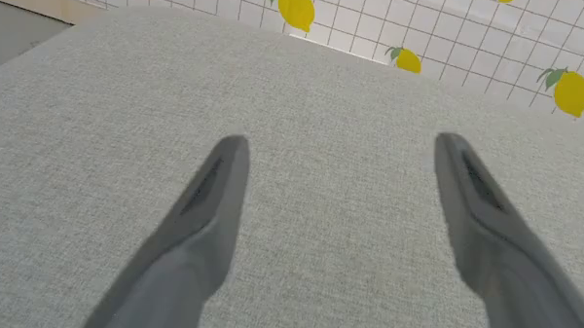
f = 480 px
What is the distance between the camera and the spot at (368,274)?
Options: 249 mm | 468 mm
249 mm
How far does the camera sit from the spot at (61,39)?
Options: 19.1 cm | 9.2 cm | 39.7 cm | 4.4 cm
39.7 cm
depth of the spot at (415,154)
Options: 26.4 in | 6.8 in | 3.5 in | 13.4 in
13.4 in
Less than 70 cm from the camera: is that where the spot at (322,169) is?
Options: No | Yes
Yes
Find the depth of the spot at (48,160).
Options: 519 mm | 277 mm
277 mm
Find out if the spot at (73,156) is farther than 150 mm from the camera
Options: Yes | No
Yes
